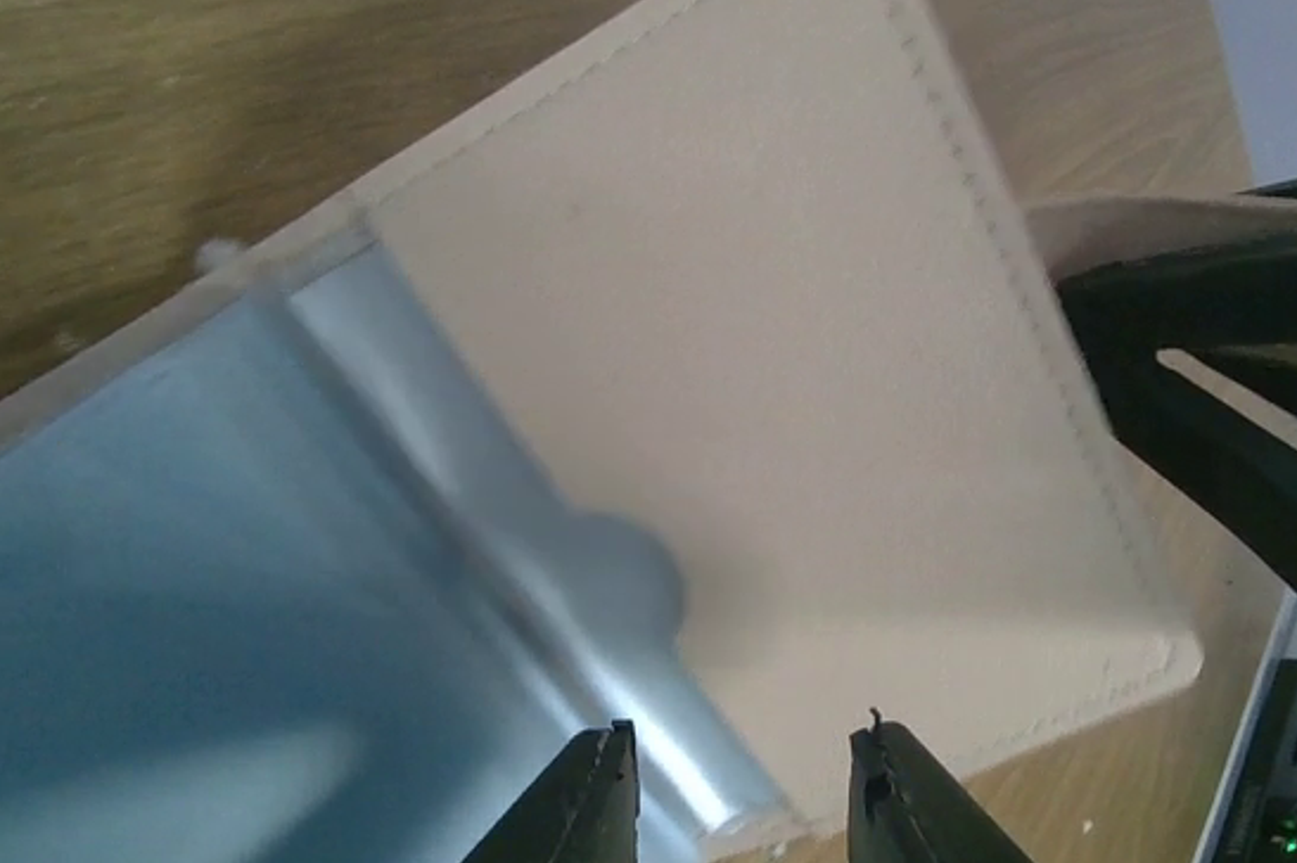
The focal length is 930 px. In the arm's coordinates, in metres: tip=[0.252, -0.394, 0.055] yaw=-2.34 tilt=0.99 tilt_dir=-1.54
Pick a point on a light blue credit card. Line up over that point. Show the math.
Light blue credit card: pixel (197, 657)
Going straight down, the gripper lands at: (542, 758)
Error right in the image ≈ -0.041 m
Error up in the image ≈ 0.013 m
Image right, in the arm's axes = (cos(yaw), sin(yaw)) = (cos(-2.34), sin(-2.34)) = (-0.696, -0.718)
Image up, in the arm's axes = (-sin(yaw), cos(yaw)) = (0.718, -0.696)
Move = error right · image right + error up · image up = -0.041 · (-0.696, -0.718) + 0.013 · (0.718, -0.696) = (0.038, 0.020) m
Target = tip + move = (0.252, -0.394) + (0.038, 0.020) = (0.290, -0.374) m
Distance to move = √(0.038² + 0.020²) = 0.043 m
Lined up before the move (within 0.02 m)? 0.043 ≥ 0.02, so no
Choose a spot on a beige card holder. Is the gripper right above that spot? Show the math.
Beige card holder: pixel (788, 347)
Going straight down, the gripper lands at: (542, 758)
Error right in the image ≈ 0.004 m
Error up in the image ≈ 0.047 m
Image right, in the arm's axes = (cos(yaw), sin(yaw)) = (cos(-2.34), sin(-2.34)) = (-0.696, -0.718)
Image up, in the arm's axes = (-sin(yaw), cos(yaw)) = (0.718, -0.696)
Move = error right · image right + error up · image up = 0.004 · (-0.696, -0.718) + 0.047 · (0.718, -0.696) = (0.031, -0.036) m
Target = tip + move = (0.252, -0.394) + (0.031, -0.036) = (0.283, -0.430) m
Distance to move = √(0.031² + (-0.036)²) = 0.048 m
Lined up (within 0.02 m)? 0.048 ≥ 0.02, so no
